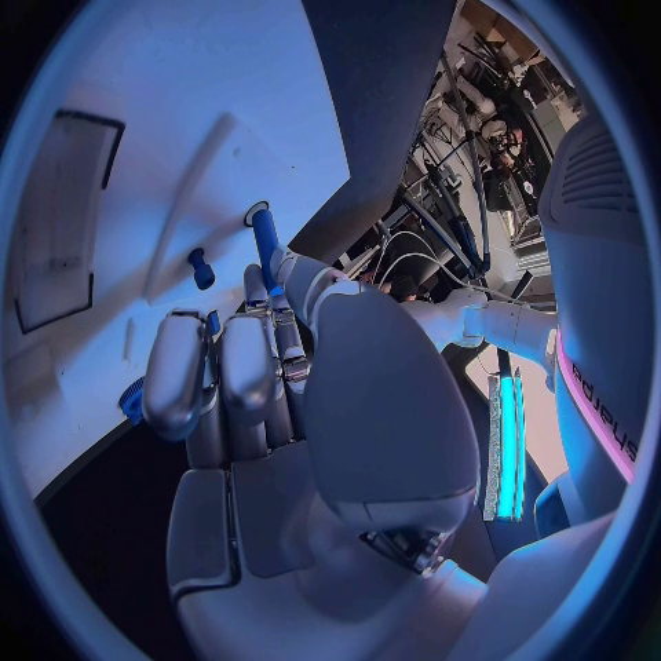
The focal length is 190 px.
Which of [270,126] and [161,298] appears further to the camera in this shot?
[161,298]

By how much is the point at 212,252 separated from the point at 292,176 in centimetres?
8.0

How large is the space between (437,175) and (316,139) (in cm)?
60.2

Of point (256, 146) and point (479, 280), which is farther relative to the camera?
point (479, 280)

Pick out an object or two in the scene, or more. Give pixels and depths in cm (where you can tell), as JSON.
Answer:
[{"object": "board", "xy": [165, 112]}, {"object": "short blue pin", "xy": [201, 269], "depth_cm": 10.3}, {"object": "blue peg", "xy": [263, 236], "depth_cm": 12.2}]

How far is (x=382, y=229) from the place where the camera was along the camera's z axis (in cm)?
116.5

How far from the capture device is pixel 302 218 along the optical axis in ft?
0.671

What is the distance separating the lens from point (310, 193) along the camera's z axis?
173 millimetres

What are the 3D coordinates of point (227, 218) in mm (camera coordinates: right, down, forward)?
(-67, -62, 109)

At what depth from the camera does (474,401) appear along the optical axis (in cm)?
164.4

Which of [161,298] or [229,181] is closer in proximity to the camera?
[229,181]

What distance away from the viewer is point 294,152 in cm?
11.0

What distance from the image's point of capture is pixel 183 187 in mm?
67

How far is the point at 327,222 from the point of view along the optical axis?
28.0 cm

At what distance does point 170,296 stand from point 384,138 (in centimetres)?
26.0

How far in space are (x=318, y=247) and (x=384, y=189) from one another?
0.176 m

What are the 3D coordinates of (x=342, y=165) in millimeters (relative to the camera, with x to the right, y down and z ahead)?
(18, -142, 170)

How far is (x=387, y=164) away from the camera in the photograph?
240mm
